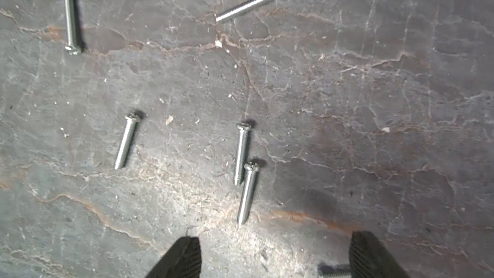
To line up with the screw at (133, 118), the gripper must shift left.
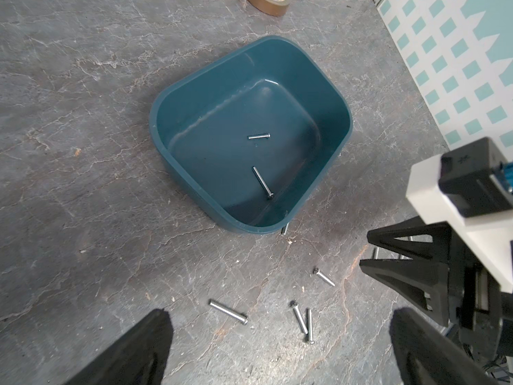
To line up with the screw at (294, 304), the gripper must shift right.
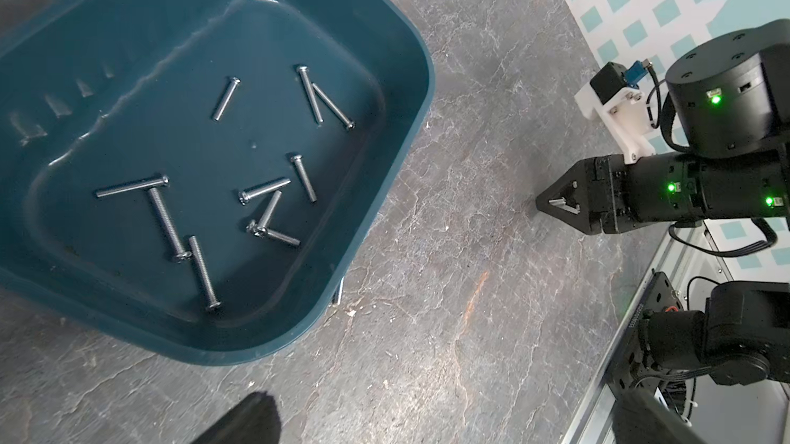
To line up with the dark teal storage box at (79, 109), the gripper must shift left.
